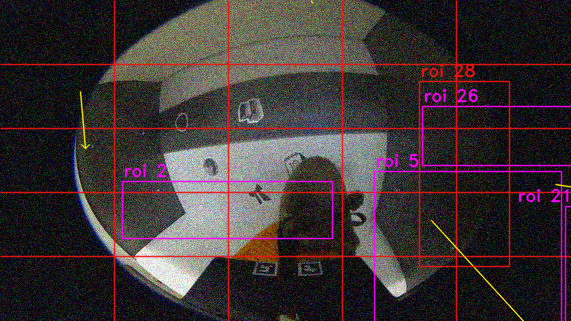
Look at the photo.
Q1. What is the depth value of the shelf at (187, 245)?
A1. Looking through the camera, the shelf at (187, 245) is about 0.191 m away.

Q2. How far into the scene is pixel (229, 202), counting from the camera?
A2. The camera sees pixel (229, 202) at a depth of 0.268 m.

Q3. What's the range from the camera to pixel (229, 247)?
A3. Looking through the camera, pixel (229, 247) is about 0.206 m away.

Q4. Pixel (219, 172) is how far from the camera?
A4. In this image, the depth of pixel (219, 172) is roughly 0.250 m.

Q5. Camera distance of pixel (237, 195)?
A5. The distance between the lens and pixel (237, 195) is 0.261 m.

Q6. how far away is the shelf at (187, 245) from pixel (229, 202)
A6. Straight-line distance, pixel (229, 202) to the shelf at (187, 245): 0.152 m.

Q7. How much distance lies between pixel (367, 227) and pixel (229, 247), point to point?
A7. A straight line from pixel (367, 227) to pixel (229, 247) would be 0.269 m long.

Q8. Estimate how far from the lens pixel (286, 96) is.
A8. Pixel (286, 96) lies at roughly 0.201 m from the camera.

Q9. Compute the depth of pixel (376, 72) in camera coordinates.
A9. The camera sees pixel (376, 72) at a depth of 0.167 m.

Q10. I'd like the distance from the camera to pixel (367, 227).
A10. The distance between the lens and pixel (367, 227) is 0.224 m.

